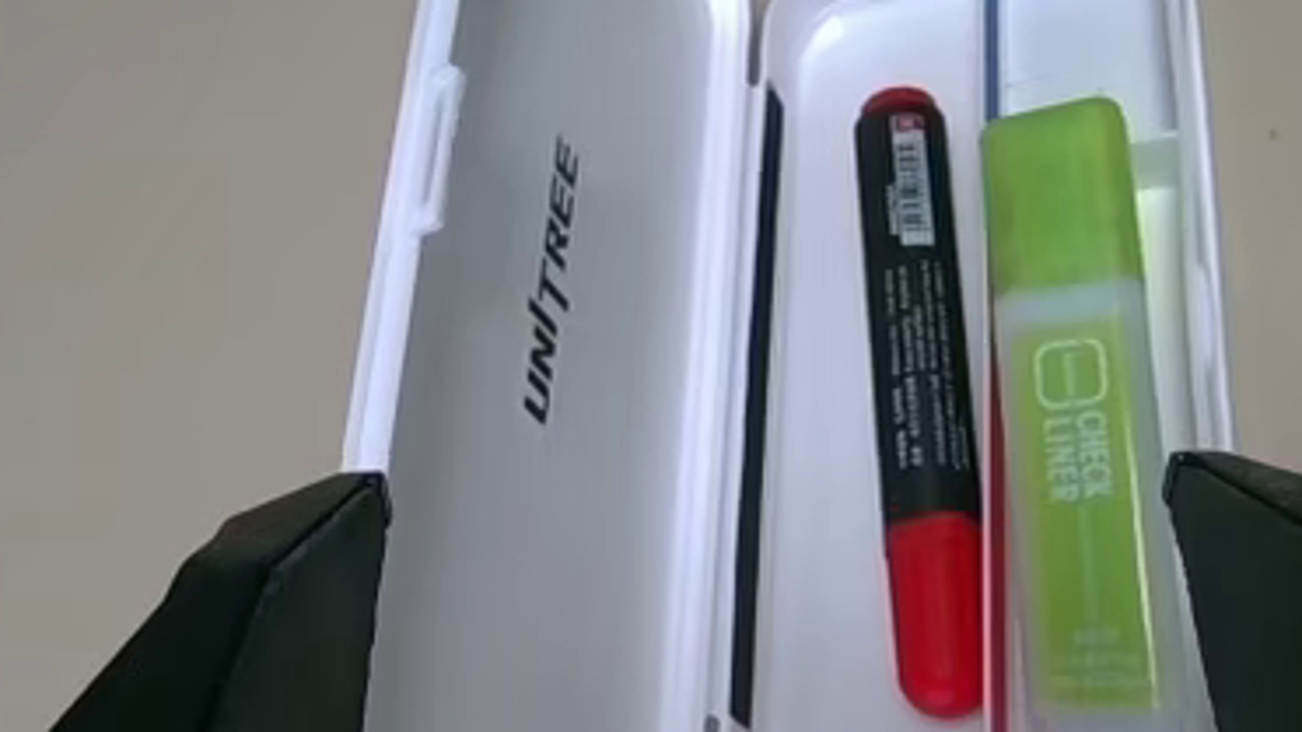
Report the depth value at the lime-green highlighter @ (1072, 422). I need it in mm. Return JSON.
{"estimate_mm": 231}
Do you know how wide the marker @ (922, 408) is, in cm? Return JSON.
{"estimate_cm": 1.7}
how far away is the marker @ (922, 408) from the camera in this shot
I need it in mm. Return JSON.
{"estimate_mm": 248}
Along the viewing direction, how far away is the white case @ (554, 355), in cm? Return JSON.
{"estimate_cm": 23.6}
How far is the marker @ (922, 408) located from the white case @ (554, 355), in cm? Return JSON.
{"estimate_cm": 6.7}
